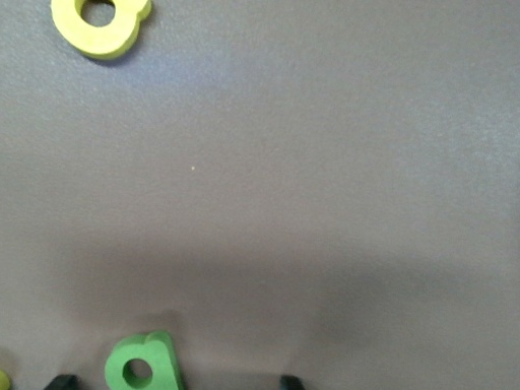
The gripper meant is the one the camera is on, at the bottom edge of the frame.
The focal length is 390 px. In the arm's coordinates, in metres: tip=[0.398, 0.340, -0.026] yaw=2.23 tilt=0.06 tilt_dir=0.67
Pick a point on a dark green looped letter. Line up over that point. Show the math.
Dark green looped letter: pixel (146, 375)
Spot straight below the gripper: (180, 388)
Gap right in the image ≈ -0.011 m
Gap up in the image ≈ 0.016 m
Image right, in the arm's axes = (cos(yaw), sin(yaw)) = (cos(2.23), sin(2.23)) = (-0.612, 0.790)
Image up, in the arm's axes = (-sin(yaw), cos(yaw)) = (-0.790, -0.612)
Move = gap right × image right + gap up × image up = -0.011 × (-0.612, 0.790) + 0.016 × (-0.790, -0.612) = (-0.006, -0.018) m
Target = tip + move = (0.398, 0.340) + (-0.006, -0.018) = (0.392, 0.322) m
Length of the move = √((-0.006)² + (-0.018)²) = 0.019 m
Lined up already (within 0.02 m)? 0.019 < 0.02, so yes
